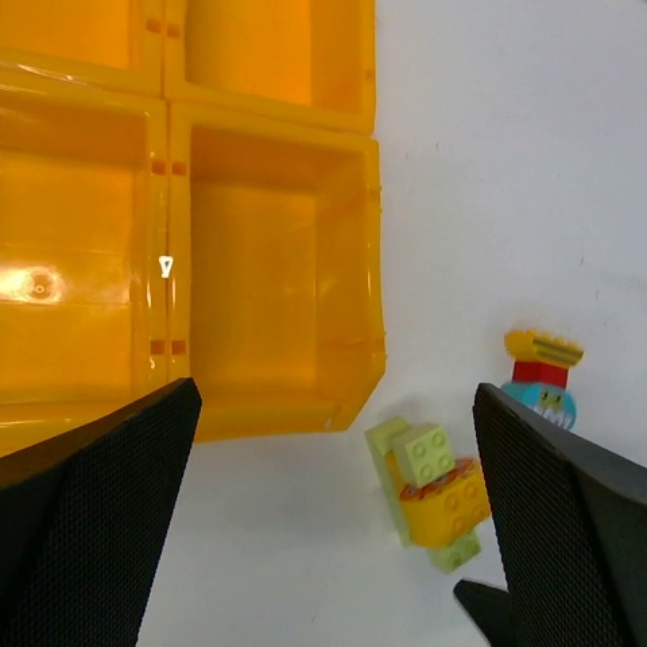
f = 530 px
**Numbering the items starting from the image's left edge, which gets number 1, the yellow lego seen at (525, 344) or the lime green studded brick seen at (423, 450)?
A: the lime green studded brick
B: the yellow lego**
A

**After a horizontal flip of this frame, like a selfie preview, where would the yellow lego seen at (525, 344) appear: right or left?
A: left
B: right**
A

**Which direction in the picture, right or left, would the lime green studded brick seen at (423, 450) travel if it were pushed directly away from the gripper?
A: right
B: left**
A

